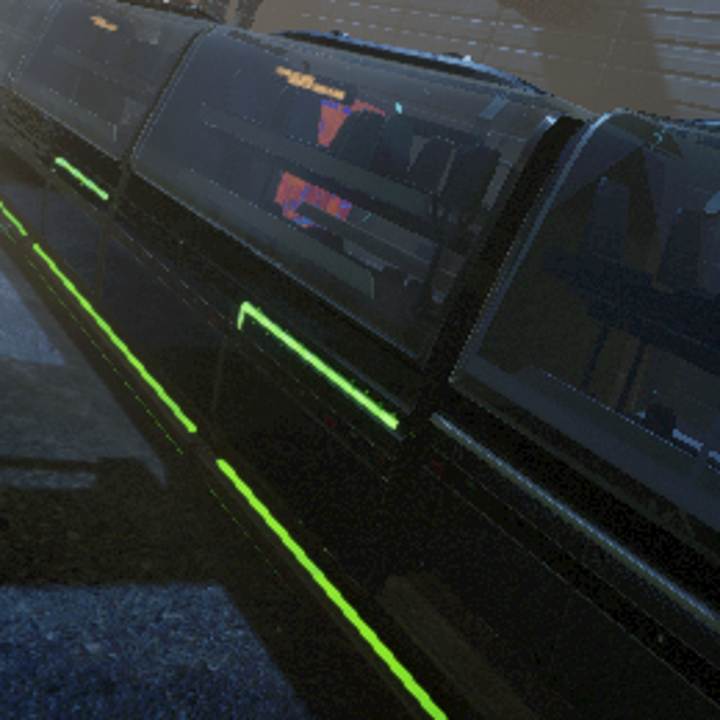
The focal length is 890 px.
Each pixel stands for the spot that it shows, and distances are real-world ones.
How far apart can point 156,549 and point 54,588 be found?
1502mm

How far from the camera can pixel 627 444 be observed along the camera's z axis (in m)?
6.86

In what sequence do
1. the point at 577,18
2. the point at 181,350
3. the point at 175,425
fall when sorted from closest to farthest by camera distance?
1. the point at 181,350
2. the point at 175,425
3. the point at 577,18

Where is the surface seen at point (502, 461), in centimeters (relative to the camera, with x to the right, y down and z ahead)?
(113, 73, 742)

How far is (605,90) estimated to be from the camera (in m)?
28.6

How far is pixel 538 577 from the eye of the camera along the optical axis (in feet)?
23.4

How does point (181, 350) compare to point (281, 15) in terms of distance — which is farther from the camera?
point (281, 15)

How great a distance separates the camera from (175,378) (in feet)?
40.7

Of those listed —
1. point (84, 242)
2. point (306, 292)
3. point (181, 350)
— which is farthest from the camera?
point (84, 242)

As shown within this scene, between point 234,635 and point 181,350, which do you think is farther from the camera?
point 181,350

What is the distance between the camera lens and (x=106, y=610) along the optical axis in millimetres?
9122

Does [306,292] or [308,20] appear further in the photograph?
[308,20]

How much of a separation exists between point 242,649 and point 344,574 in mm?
1331

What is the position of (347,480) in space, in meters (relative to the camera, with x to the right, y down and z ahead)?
(-0.13, 1.08, 9.07)

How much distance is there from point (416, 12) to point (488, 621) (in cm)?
3366

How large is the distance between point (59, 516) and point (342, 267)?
13.6 feet

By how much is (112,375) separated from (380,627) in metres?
7.01

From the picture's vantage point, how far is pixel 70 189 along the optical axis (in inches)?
635

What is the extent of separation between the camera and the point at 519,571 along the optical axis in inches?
287

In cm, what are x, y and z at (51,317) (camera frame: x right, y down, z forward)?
(-573, -89, 1654)

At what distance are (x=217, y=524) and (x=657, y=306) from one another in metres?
6.65

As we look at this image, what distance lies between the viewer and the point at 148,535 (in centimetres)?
1067

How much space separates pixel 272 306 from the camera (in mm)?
10392
